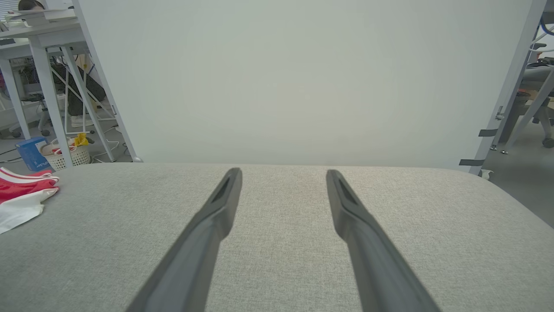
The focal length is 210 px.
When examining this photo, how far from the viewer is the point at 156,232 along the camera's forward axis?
0.309m

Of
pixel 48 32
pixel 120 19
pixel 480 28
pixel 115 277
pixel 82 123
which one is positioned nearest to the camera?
pixel 115 277

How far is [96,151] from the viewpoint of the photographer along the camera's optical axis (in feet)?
5.096

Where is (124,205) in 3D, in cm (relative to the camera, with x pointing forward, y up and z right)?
(37.1, -9.0, -27.1)

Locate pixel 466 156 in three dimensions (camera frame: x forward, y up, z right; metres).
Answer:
(0.591, -0.003, 0.545)

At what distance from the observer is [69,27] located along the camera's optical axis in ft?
2.484

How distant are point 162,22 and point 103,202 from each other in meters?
0.506

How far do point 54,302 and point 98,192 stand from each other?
0.767 ft

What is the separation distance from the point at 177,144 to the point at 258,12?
1.700ft

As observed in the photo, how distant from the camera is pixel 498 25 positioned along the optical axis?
0.440m

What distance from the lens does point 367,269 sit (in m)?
0.063

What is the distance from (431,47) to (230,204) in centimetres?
61.9

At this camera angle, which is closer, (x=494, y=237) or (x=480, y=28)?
(x=494, y=237)

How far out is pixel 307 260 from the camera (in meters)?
0.257

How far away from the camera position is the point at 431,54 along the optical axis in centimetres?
49.4

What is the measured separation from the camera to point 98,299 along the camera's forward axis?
0.748ft

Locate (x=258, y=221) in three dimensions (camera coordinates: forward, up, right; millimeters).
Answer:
(319, -100, -27)

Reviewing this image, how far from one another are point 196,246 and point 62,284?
0.323 metres

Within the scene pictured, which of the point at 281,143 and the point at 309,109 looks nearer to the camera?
the point at 309,109

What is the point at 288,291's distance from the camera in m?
0.225

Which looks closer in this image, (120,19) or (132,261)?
(132,261)

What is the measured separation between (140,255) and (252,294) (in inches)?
6.41

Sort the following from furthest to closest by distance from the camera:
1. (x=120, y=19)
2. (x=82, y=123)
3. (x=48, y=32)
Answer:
(x=82, y=123)
(x=48, y=32)
(x=120, y=19)
